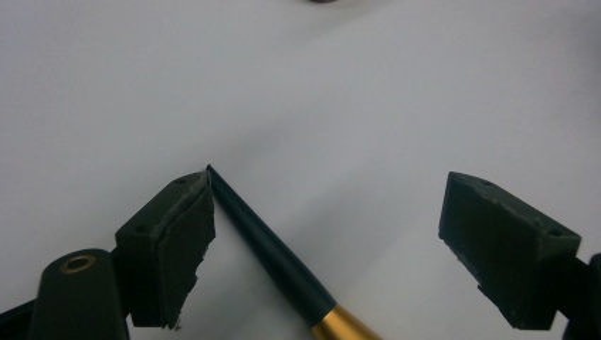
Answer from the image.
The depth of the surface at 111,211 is 0.162 m.
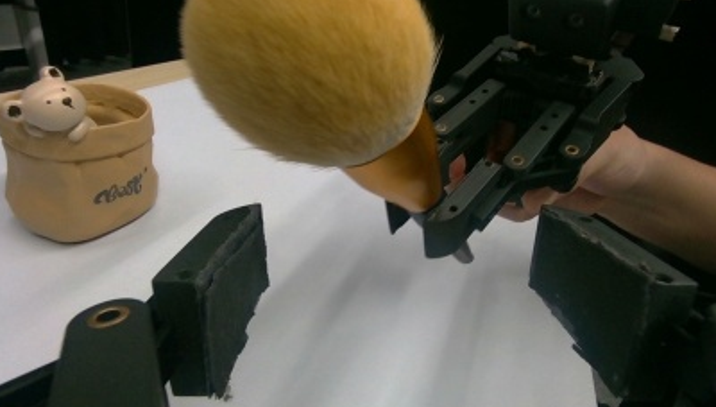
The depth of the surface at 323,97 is 0.065 m.
